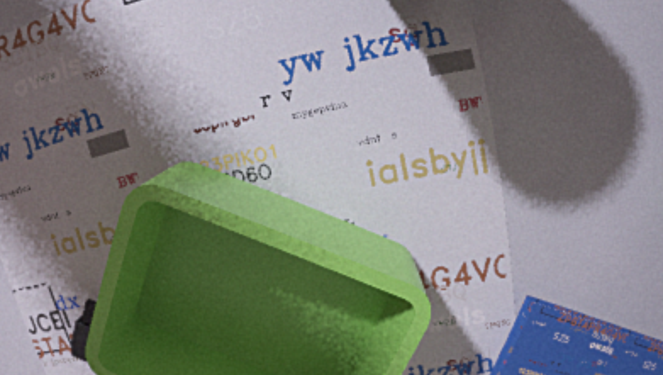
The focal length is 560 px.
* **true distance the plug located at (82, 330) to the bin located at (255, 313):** 9.0 centimetres.
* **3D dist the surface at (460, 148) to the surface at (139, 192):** 13.8 centimetres.
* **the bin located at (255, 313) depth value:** 26.0 centimetres.
